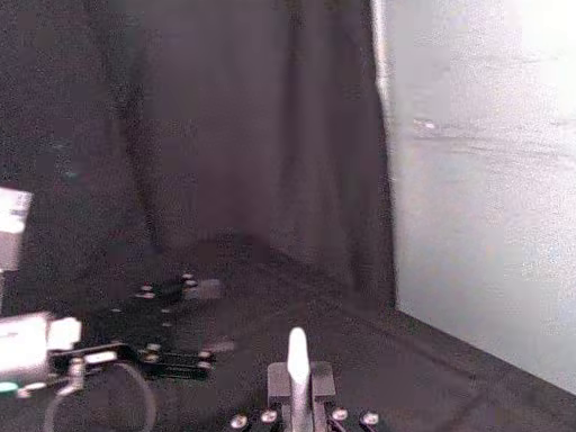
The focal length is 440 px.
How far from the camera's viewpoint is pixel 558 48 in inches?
24.14

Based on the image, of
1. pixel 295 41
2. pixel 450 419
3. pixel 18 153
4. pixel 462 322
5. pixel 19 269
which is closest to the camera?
pixel 450 419

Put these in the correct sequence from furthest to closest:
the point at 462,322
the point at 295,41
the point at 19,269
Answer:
the point at 462,322 → the point at 295,41 → the point at 19,269

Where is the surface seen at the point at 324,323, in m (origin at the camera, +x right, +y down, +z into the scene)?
(0.046, 0.137, 0.571)

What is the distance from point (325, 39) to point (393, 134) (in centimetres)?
22.7

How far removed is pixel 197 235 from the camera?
0.881 metres

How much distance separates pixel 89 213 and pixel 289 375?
2.345 ft

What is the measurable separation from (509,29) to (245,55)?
42.6cm

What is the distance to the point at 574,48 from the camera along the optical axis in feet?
1.965

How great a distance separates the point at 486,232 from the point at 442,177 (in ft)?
0.406

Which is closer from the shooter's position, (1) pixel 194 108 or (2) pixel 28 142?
(2) pixel 28 142

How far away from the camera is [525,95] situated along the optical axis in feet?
2.179

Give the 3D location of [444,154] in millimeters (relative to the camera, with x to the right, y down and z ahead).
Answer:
(282, -111, 807)

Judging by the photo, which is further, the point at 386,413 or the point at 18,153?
the point at 18,153

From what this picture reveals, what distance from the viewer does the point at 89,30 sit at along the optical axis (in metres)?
0.680

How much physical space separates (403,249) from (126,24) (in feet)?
2.242

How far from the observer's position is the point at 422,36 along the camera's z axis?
0.773 meters

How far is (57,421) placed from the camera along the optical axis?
44.8 centimetres

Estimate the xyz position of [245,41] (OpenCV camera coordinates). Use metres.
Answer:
(-0.076, -0.315, 0.789)

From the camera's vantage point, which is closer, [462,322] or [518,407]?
[518,407]

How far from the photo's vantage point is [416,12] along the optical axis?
0.767 metres

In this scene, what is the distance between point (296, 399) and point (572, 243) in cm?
67.9

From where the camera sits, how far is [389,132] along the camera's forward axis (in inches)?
34.86
